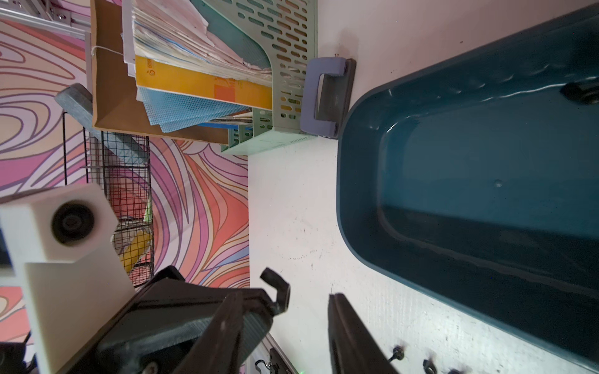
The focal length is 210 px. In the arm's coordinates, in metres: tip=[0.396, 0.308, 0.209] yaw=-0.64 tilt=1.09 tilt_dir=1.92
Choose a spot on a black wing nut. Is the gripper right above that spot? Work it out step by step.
Black wing nut: at (280, 288)
Where the gripper would land: (465, 250)
Error right in the picture ≈ -0.023 m
Error up in the picture ≈ -0.002 m
Picture right, in the arm's axes = (cos(yaw), sin(yaw)) = (cos(-0.64), sin(-0.64)) = (0.802, -0.597)
Picture up, in the arm's axes = (-sin(yaw), cos(yaw)) = (0.597, 0.802)
Move = error right * picture right + error up * picture up = -0.023 * (0.802, -0.597) + (-0.002) * (0.597, 0.802) = (-0.020, 0.012) m
Goal = tip + move = (0.396, 0.308) + (-0.020, 0.012) = (0.376, 0.320) m
Distance to move = sqrt((-0.020)^2 + 0.012^2) = 0.023 m
Lined up (within 0.02 m)? 0.023 >= 0.02, so no
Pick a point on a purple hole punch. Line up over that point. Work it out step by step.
Purple hole punch: at (327, 97)
Where the gripper would land: (465, 250)
Error right in the picture ≈ -0.165 m
Error up in the picture ≈ 0.194 m
Picture right, in the arm's axes = (cos(yaw), sin(yaw)) = (cos(-0.64), sin(-0.64)) = (0.802, -0.597)
Picture up, in the arm's axes = (-sin(yaw), cos(yaw)) = (0.597, 0.802)
Move = error right * picture right + error up * picture up = -0.165 * (0.802, -0.597) + 0.194 * (0.597, 0.802) = (-0.017, 0.254) m
Goal = tip + move = (0.396, 0.308) + (-0.017, 0.254) = (0.379, 0.562) m
Distance to move = sqrt((-0.017)^2 + 0.254^2) = 0.255 m
Lined up already (within 0.02 m)? 0.255 >= 0.02, so no
